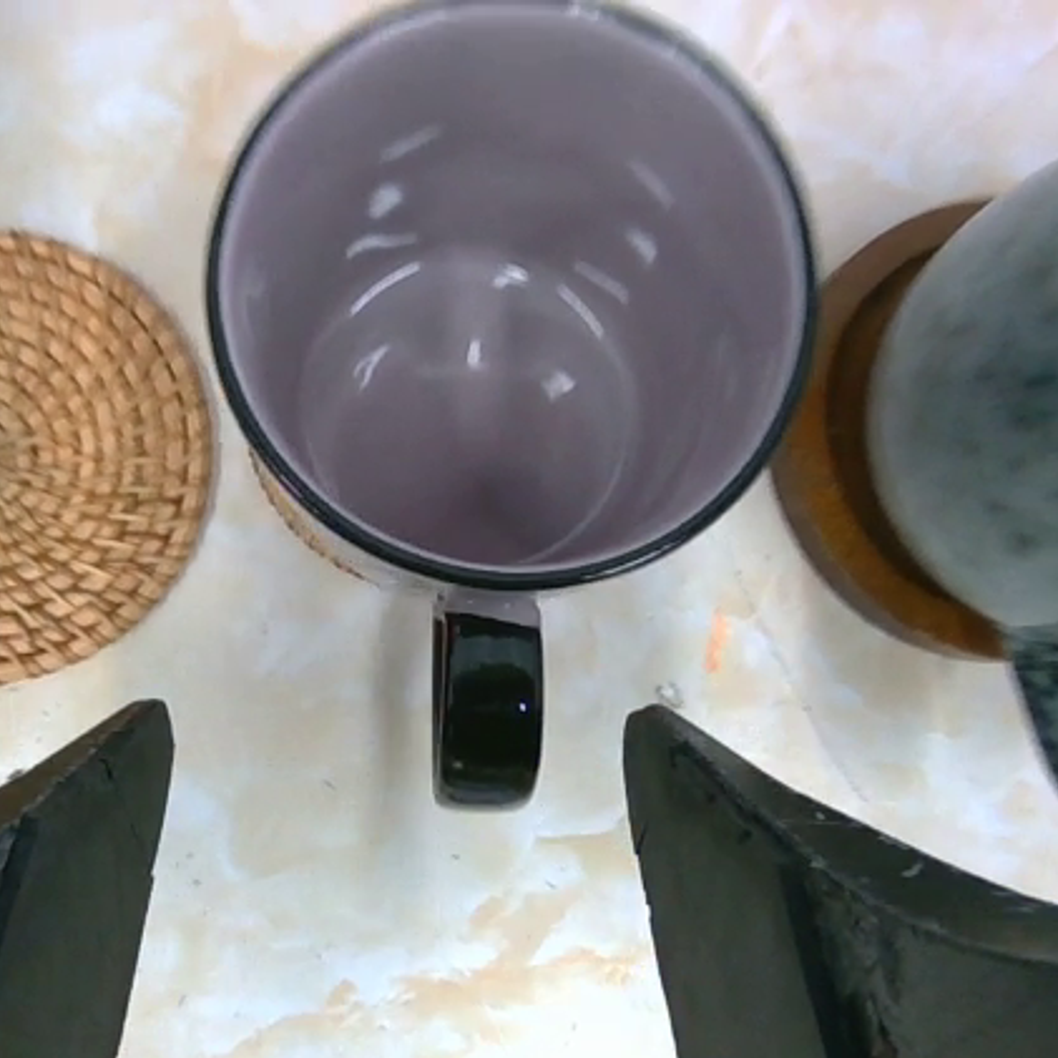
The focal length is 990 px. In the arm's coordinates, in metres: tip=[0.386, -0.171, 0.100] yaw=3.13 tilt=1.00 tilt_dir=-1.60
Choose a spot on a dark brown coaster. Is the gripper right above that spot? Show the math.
Dark brown coaster: at (835, 513)
Going straight down, the gripper lands at: (392, 732)
Offset right in the picture ≈ 0.100 m
Offset up in the picture ≈ 0.049 m
Picture right, in the arm's axes = (cos(yaw), sin(yaw)) = (cos(3.13), sin(3.13)) = (-1.000, 0.012)
Picture up, in the arm's axes = (-sin(yaw), cos(yaw)) = (-0.012, -1.000)
Move = offset right × picture right + offset up × picture up = 0.100 × (-1.000, 0.012) + 0.049 × (-0.012, -1.000) = (-0.101, -0.048) m
Goal = tip + move = (0.386, -0.171) + (-0.101, -0.048) = (0.285, -0.219) m
Distance to move = √((-0.101)² + (-0.048)²) = 0.112 m
Lined up (within 0.02 m)? 0.112 ≥ 0.02, so no
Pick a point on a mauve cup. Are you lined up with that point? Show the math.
Mauve cup: at (511, 270)
Going straight down, the gripper lands at: (392, 732)
Offset right in the picture ≈ 0.025 m
Offset up in the picture ≈ 0.097 m
Picture right, in the arm's axes = (cos(yaw), sin(yaw)) = (cos(3.13), sin(3.13)) = (-1.000, 0.012)
Picture up, in the arm's axes = (-sin(yaw), cos(yaw)) = (-0.012, -1.000)
Move = offset right × picture right + offset up × picture up = 0.025 × (-1.000, 0.012) + 0.097 × (-0.012, -1.000) = (-0.026, -0.097) m
Goal = tip + move = (0.386, -0.171) + (-0.026, -0.097) = (0.360, -0.268) m
Distance to move = √((-0.026)² + (-0.097)²) = 0.100 m
Lined up (within 0.02 m)? 0.100 ≥ 0.02, so no
